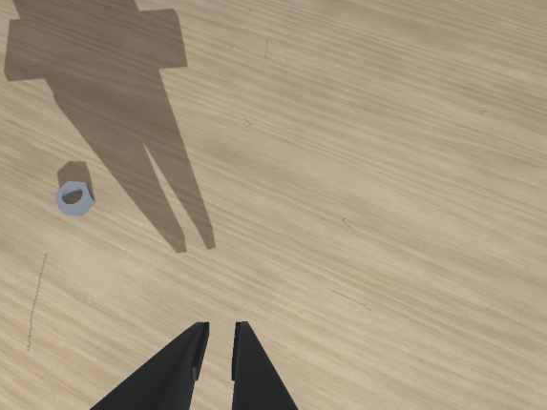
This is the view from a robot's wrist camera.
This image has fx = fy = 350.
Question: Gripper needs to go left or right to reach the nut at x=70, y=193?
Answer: left

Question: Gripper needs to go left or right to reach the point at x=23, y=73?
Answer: left

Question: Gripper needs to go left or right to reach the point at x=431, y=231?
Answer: right

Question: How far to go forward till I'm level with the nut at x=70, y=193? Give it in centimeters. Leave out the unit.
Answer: 3.6

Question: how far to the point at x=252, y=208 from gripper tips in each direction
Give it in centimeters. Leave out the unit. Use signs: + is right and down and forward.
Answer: +1.0, -3.4, +4.1

